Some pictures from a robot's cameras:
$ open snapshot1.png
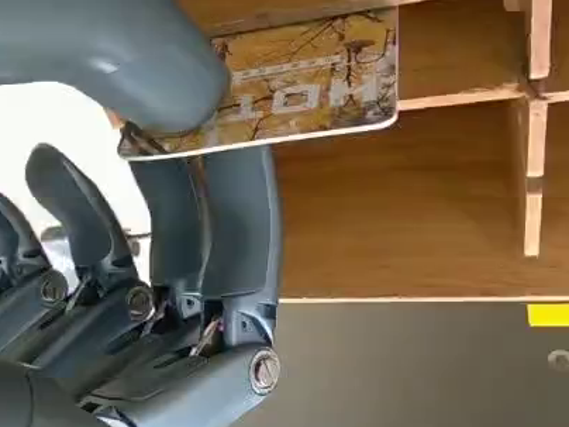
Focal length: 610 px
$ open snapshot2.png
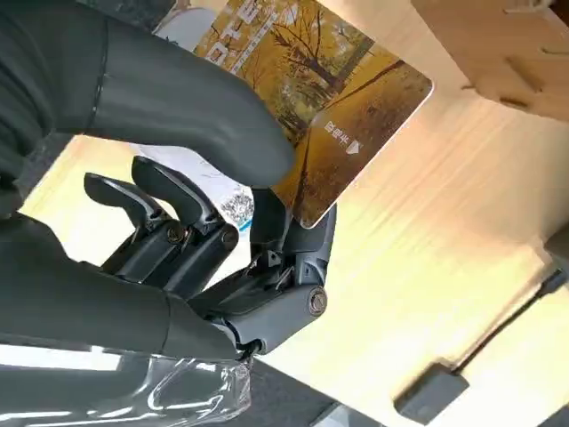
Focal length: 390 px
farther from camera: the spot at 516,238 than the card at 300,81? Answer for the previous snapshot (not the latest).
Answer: yes
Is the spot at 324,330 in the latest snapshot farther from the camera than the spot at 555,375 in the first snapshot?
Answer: yes
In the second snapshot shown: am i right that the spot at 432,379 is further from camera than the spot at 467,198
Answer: yes
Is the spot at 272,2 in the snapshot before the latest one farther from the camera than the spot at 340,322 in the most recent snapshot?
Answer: no
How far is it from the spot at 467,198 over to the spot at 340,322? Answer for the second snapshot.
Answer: about 15.5 centimeters
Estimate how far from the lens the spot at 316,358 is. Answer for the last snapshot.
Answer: about 36.6 centimeters
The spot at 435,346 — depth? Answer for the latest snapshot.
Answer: about 39.5 centimeters
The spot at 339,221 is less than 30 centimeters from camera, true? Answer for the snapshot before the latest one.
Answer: yes
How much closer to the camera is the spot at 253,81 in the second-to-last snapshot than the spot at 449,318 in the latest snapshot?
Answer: 25.0 centimeters
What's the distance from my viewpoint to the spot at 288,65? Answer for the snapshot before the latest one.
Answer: about 12.9 centimeters
